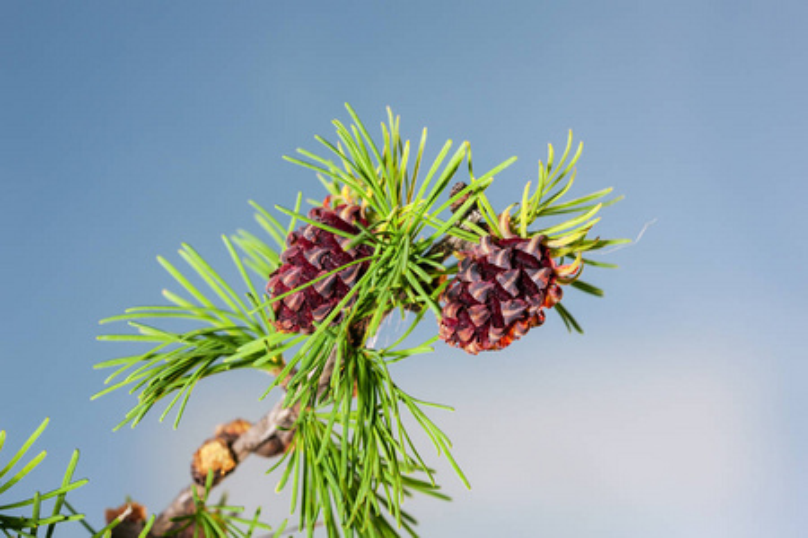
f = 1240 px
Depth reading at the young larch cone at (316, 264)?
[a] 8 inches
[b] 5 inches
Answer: [a] 8 inches
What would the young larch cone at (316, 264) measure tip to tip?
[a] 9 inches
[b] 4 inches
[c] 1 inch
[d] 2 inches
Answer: [c] 1 inch
